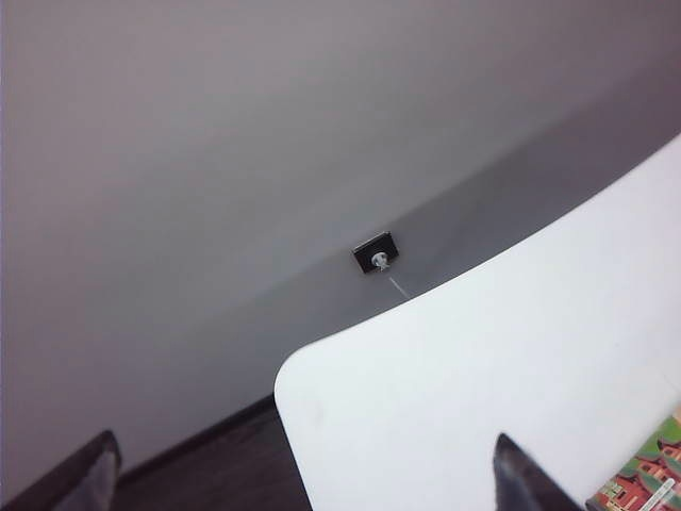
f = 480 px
the spot at 234,411 distance from lens (inches) = 47
camera depth of the spot at 445,485 (inches) = 17
the spot at 344,417 depth from viewpoint (inches) = 20
distance from camera to the spot at 607,253 (inches) = 20
estimated 3D distance, the spot at 445,485 to the spot at 234,411 (inches) = 34
less depth (the spot at 381,165 vs the spot at 637,290) = spot at 637,290
distance between the spot at 381,165 and the spot at 344,417 (inches) = 18
the spot at 607,253 to the spot at 637,290 dist (inches) = 2
